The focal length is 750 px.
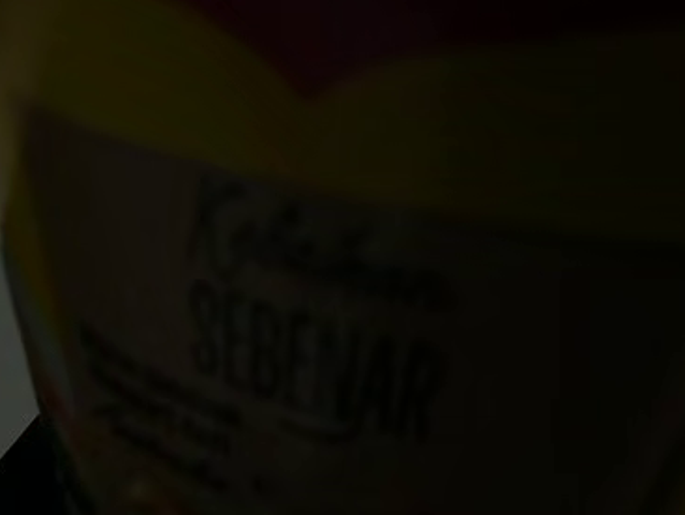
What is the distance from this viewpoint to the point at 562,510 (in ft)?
0.211

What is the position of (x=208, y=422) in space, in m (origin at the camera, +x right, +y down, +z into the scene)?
(-0.012, 0.014, 0.065)

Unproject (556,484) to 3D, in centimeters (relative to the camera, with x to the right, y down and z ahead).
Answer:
(1.8, 1.9, 6.3)

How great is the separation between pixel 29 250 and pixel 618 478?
5.6 centimetres

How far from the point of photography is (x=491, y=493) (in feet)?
0.209

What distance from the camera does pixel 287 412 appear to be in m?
0.063

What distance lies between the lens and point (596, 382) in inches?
2.34

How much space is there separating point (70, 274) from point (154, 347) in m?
0.010

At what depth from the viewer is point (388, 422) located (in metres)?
0.062

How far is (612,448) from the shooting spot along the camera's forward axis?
6.2 centimetres

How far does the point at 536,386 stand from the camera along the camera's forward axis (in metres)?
0.060

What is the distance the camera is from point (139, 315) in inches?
2.50

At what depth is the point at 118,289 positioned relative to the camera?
63 millimetres

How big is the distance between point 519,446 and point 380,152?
27 millimetres

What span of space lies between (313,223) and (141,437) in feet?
0.091

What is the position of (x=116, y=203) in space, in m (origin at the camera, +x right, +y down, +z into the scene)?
(-0.018, -0.004, 0.060)
